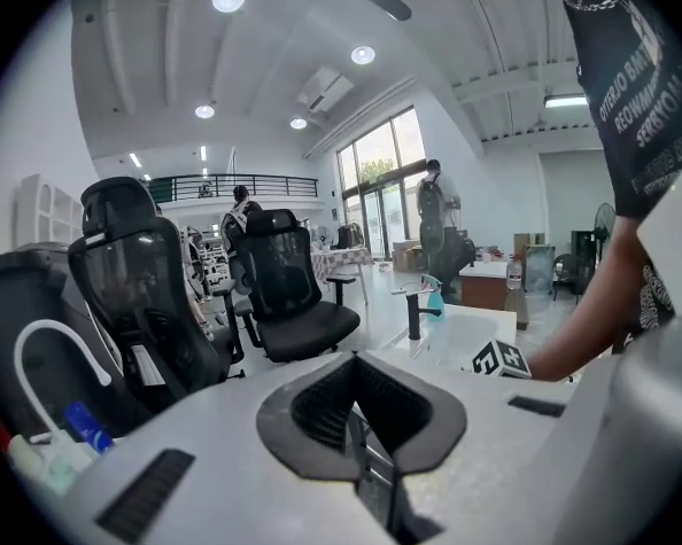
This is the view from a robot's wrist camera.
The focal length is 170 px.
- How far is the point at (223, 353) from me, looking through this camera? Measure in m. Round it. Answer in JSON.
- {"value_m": 0.7}
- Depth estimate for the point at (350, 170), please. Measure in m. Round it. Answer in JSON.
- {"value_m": 5.7}
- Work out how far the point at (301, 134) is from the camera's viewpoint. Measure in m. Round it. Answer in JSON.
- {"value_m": 5.9}
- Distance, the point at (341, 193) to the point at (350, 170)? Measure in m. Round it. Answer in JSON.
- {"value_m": 0.9}
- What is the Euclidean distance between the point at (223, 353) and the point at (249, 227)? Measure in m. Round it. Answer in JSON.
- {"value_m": 0.8}
